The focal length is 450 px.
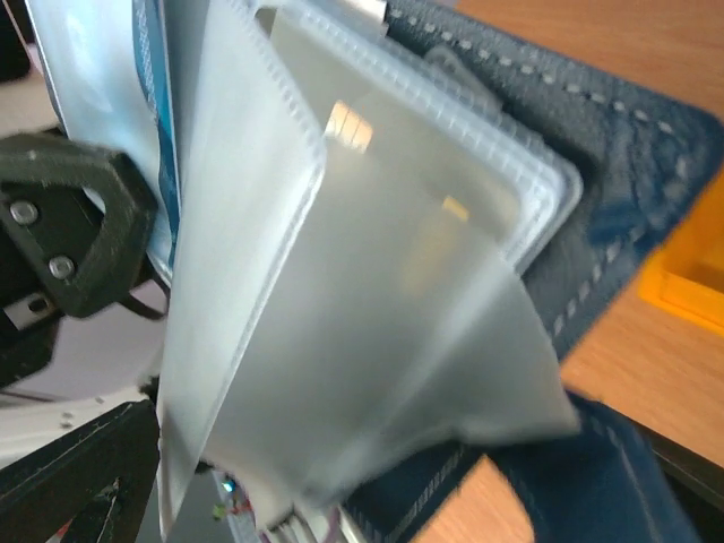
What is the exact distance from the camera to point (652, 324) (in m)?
0.33

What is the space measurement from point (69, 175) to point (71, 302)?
0.05 meters

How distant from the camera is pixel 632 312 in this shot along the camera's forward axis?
0.34 meters

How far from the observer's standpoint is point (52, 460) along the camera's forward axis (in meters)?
0.07

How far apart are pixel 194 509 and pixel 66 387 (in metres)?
0.30

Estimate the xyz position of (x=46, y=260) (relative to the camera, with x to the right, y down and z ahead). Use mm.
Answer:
(-106, -3, 150)

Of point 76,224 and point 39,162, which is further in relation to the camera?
point 76,224

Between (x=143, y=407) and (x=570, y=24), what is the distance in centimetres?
58.5

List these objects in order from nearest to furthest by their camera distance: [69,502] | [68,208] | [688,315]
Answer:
[69,502]
[68,208]
[688,315]

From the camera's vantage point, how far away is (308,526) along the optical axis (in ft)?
1.44

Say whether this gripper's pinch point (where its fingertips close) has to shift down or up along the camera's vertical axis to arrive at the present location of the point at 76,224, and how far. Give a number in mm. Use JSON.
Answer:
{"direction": "up", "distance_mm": 49}

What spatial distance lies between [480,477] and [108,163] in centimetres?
35.6

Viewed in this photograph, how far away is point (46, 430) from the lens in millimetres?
374

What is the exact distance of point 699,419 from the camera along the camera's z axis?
0.29 meters

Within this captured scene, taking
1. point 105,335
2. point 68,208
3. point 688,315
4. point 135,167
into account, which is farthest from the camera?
point 105,335

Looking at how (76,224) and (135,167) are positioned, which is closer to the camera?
(135,167)

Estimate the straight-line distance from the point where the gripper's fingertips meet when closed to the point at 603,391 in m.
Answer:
0.30

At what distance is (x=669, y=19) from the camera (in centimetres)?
42.5

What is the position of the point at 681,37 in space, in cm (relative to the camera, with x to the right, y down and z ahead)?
(30.0, -21.4, 40.9)

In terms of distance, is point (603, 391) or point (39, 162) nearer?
point (39, 162)

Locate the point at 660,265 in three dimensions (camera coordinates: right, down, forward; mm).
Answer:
(202, -2, 295)

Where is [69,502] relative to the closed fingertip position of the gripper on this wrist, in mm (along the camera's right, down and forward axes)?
(-43, 1, -30)

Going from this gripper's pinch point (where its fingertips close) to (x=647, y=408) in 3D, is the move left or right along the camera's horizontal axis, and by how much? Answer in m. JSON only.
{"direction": "right", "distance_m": 0.202}

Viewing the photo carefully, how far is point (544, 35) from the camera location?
1.693ft

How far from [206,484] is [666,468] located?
58.9cm

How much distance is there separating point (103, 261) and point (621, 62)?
498 mm

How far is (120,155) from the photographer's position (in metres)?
0.11
